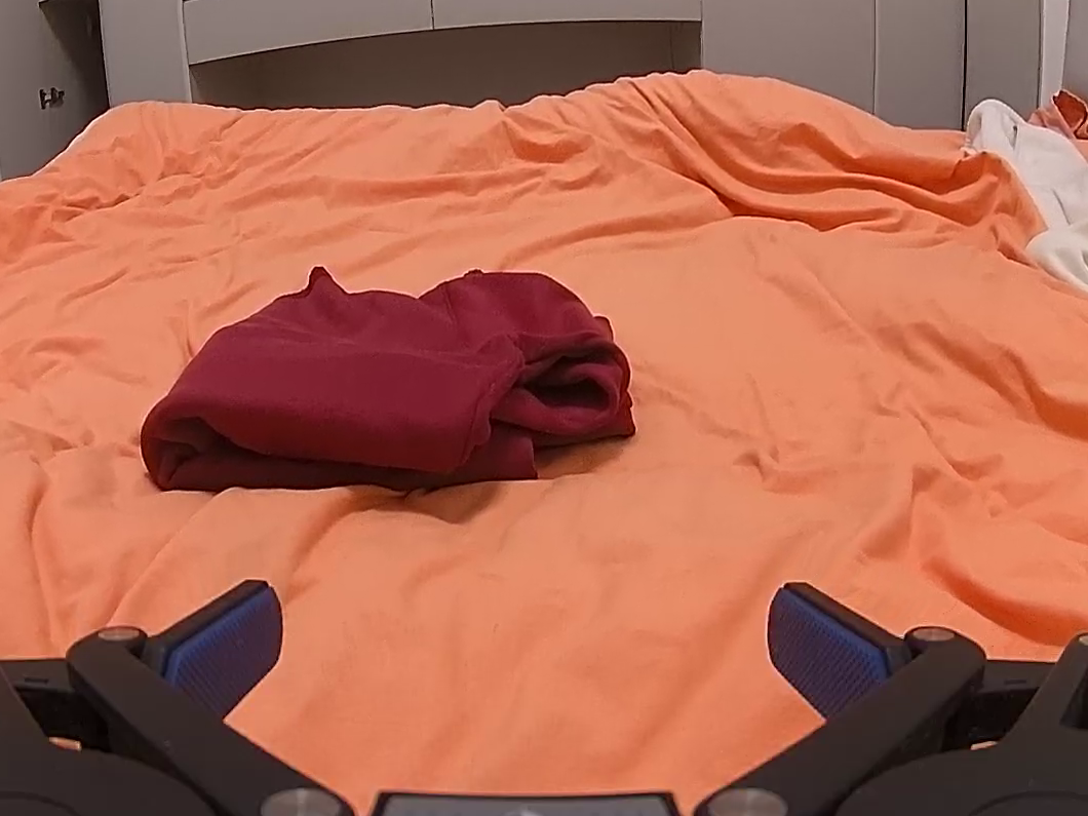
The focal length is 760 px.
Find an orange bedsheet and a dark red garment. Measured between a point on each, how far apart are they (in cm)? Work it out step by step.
Orange bedsheet: pixel (873, 409), depth ≈ 45.2 cm
Dark red garment: pixel (394, 390), depth ≈ 35.6 cm
Gap in the image plane ≈ 28.4 cm
Depth gap = 45.2 − 35.6 = 9.6 cm
Distance = √(gap in the image plane² + depth gap²) = √(28.4² + 9.6²) = 30.0 cm
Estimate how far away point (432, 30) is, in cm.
176.8
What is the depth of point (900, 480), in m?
0.283
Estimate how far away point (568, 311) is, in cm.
50.2
